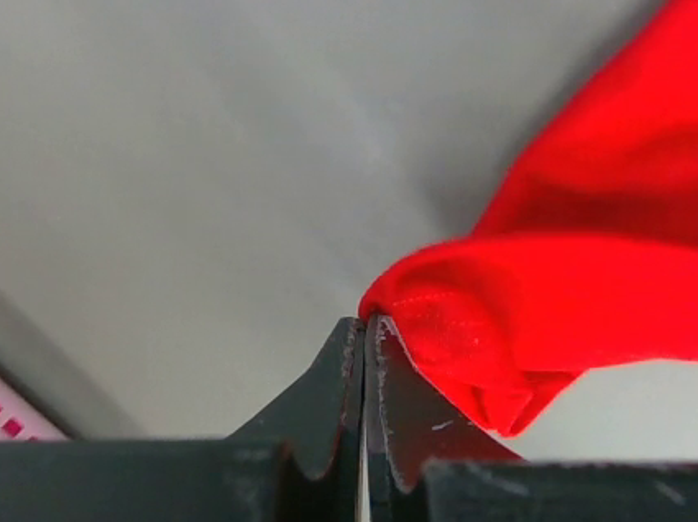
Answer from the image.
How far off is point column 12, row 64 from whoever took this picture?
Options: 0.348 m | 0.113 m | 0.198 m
0.198 m
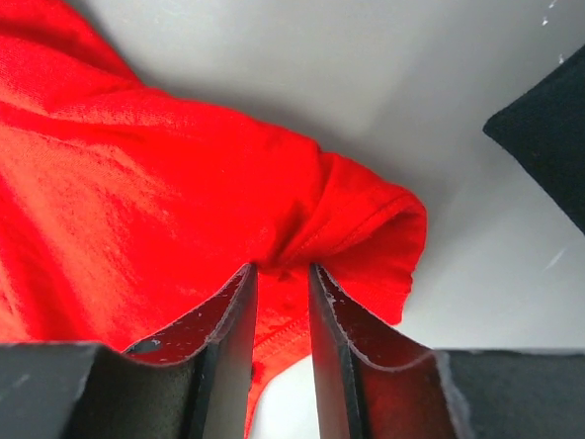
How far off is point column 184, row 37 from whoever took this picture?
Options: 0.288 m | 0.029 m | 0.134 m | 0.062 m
0.134 m
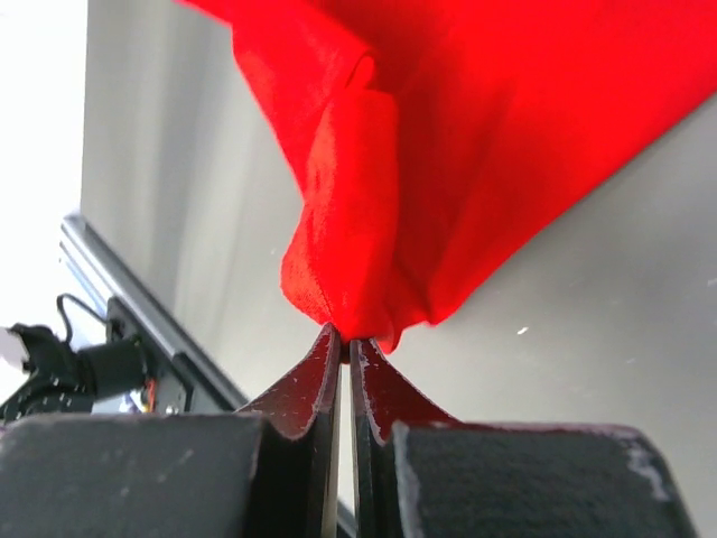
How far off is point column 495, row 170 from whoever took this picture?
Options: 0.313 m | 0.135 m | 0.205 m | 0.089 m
0.205 m
